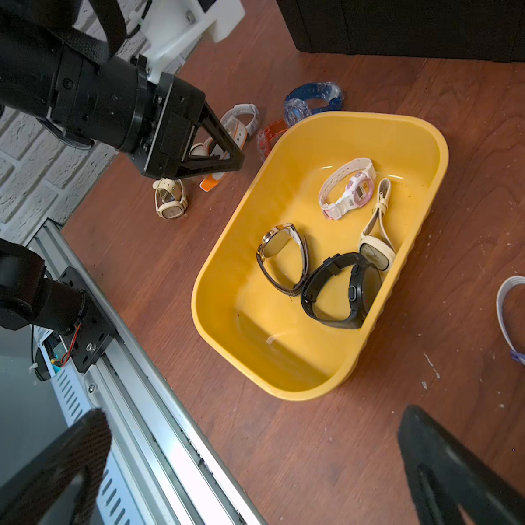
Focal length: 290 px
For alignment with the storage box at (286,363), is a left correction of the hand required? no
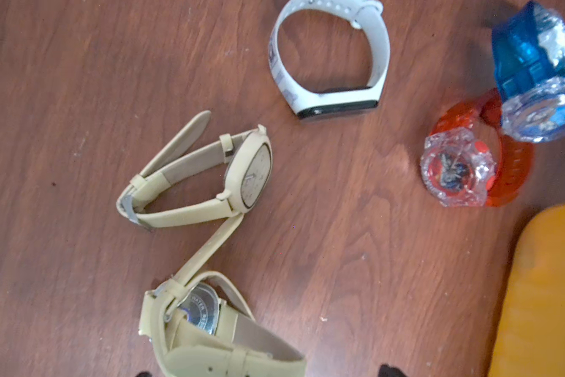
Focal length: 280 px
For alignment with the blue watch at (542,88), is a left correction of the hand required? no
